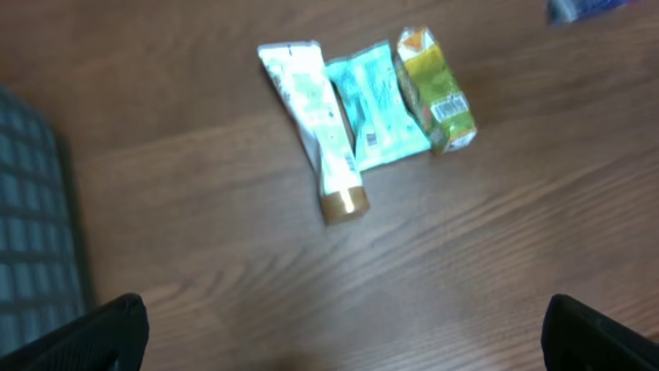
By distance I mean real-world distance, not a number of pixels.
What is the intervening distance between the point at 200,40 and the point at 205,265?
0.883 ft

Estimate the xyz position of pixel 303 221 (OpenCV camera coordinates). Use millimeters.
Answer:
(-28, 40, 422)

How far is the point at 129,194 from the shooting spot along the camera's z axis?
42.5 cm

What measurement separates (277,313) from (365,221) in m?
0.14

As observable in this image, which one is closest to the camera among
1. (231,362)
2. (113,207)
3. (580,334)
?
(580,334)

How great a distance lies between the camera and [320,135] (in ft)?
1.29

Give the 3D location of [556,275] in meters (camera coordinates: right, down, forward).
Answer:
(0.254, 0.100, 0.415)

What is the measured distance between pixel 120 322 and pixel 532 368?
441 millimetres

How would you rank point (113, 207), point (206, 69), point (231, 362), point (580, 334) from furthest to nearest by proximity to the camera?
point (206, 69) > point (113, 207) > point (231, 362) > point (580, 334)

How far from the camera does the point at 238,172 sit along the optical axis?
0.43 m

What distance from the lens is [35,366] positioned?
2.55 inches

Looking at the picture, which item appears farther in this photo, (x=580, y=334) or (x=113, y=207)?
(x=113, y=207)

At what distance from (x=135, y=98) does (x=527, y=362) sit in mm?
530

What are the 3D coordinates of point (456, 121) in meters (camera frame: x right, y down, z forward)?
(0.130, -0.065, 0.383)

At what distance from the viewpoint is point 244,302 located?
0.41 m

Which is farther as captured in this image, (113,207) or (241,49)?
(241,49)

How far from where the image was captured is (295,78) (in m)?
0.42

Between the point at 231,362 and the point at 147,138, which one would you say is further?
the point at 147,138

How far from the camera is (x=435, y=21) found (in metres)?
0.47

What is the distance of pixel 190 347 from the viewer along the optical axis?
1.306 ft

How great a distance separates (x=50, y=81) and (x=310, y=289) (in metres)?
0.39

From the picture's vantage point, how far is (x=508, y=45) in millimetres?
463

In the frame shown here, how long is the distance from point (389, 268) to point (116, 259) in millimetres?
297
